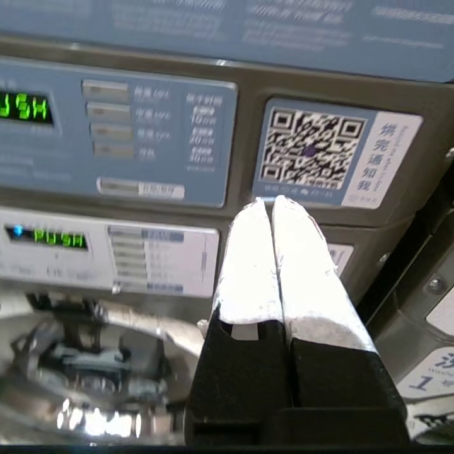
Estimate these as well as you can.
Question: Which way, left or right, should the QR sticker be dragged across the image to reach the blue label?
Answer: left

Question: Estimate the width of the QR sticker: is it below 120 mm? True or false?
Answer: true

